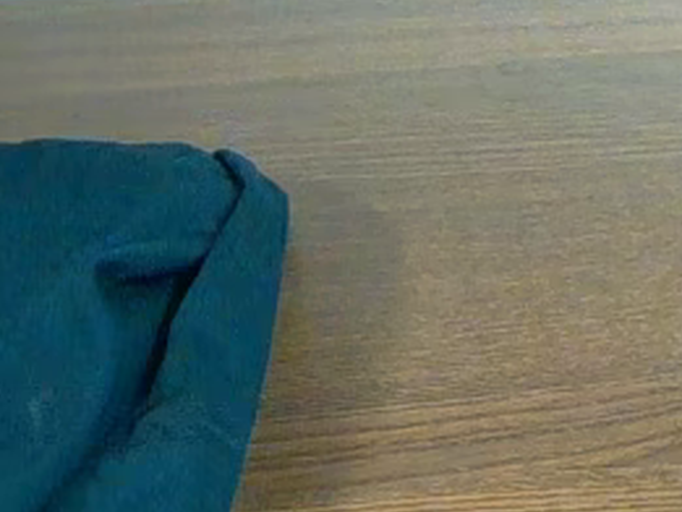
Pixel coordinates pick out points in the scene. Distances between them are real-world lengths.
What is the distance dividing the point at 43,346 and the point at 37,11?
1.336ft

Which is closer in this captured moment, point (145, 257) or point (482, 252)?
point (145, 257)

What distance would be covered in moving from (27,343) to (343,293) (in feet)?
0.43

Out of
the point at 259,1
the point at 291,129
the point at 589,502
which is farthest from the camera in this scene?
the point at 259,1

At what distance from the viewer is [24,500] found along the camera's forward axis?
208mm

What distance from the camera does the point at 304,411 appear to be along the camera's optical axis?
0.29 m

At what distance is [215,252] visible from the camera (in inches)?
10.71

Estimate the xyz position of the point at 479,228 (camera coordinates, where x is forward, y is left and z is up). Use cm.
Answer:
(36.2, -6.0, 1.1)

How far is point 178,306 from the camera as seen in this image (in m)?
0.26

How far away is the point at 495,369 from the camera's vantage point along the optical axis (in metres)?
0.30

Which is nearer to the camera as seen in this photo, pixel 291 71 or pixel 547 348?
pixel 547 348

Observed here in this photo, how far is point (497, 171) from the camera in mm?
393

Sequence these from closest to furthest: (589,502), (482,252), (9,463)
(9,463) < (589,502) < (482,252)

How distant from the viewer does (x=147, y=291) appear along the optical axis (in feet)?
0.87

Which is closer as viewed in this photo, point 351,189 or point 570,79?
point 351,189

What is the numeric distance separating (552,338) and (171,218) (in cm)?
14.1

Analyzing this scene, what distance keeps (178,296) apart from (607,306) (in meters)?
0.16

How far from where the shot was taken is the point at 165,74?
19.67 inches

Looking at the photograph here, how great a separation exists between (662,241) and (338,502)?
0.18 meters

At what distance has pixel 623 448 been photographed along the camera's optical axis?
26.5cm

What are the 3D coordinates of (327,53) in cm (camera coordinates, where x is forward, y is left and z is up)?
(50.0, 0.6, 11.4)

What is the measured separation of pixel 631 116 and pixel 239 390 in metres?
0.27

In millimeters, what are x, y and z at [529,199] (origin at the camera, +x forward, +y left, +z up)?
(374, -84, 25)
